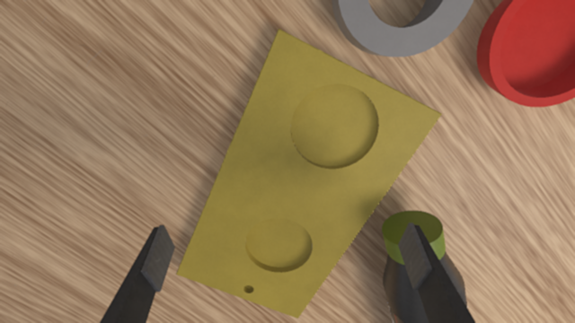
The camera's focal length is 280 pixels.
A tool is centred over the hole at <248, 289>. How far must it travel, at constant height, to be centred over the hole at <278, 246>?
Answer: 4.1 centimetres
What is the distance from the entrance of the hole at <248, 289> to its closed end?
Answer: 0.4 centimetres
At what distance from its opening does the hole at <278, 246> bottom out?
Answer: 0.5 centimetres
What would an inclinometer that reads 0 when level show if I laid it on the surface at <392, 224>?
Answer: 90 deg
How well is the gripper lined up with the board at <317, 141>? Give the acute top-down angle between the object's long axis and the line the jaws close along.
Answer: 64 deg
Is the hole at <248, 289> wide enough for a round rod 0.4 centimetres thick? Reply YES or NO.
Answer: YES
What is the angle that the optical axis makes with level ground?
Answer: 68 deg
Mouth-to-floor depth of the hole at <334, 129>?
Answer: 0.4 centimetres
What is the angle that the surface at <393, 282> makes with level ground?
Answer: 69 deg
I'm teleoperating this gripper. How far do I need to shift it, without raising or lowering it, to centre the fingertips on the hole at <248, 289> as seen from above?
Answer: 8.0 centimetres
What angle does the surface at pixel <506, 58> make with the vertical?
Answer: 90 deg
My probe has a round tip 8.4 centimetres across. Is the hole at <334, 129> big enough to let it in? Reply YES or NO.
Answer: NO
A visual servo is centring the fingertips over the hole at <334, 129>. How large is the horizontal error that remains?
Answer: 4.2 centimetres
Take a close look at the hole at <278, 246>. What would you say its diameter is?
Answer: 4.2 centimetres
